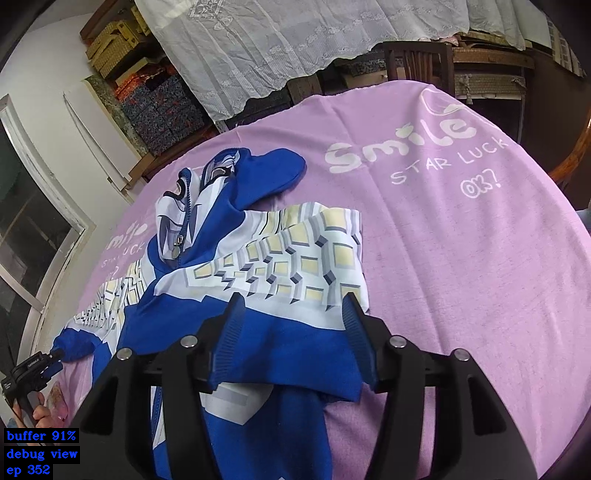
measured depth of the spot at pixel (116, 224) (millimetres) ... 1073
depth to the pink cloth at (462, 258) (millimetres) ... 138
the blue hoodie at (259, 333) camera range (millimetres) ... 153
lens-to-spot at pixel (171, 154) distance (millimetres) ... 1162
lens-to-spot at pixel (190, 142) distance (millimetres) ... 1110
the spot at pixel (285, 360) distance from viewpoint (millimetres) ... 129
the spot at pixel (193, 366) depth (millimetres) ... 65
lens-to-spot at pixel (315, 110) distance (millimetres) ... 428
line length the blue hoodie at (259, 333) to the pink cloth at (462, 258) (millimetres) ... 163
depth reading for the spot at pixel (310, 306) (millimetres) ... 154
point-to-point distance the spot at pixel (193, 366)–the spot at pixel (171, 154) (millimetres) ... 1421
